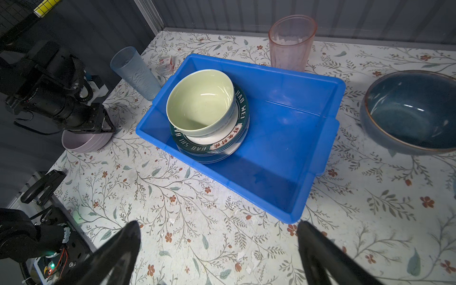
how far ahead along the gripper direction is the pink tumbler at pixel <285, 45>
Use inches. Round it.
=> 10 in
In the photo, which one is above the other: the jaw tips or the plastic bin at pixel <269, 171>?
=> The plastic bin at pixel <269, 171>
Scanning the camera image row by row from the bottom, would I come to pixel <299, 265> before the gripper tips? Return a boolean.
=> True
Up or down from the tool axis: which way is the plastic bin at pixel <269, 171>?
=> Down
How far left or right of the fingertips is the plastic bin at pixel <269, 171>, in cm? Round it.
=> 11 cm right
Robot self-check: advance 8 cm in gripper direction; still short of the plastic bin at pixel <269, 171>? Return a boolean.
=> True
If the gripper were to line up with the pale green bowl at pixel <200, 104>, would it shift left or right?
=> Left
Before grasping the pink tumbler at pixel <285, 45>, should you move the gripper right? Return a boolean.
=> True
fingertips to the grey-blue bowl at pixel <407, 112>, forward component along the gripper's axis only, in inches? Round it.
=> 9 in
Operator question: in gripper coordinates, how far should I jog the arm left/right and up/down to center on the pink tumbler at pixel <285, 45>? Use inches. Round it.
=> 5 in right, then 4 in up
